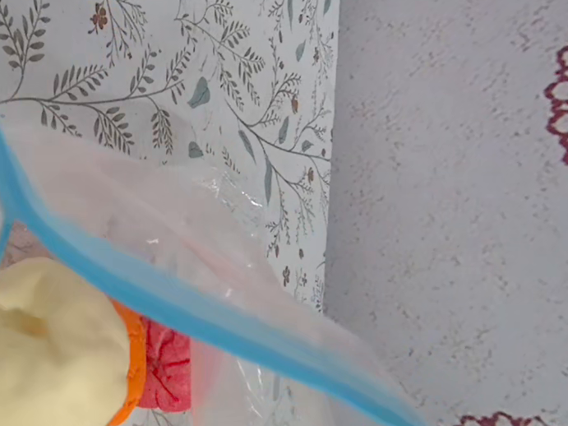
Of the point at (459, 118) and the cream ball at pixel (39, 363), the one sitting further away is the point at (459, 118).
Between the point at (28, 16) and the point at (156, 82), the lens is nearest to the point at (28, 16).
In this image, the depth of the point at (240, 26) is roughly 0.466 meters.
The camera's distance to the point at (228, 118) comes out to 0.451 meters.
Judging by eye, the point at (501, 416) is 0.653 meters from the camera.
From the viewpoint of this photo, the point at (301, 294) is 0.596 meters away.
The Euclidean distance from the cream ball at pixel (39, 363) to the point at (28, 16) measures 0.162 meters.
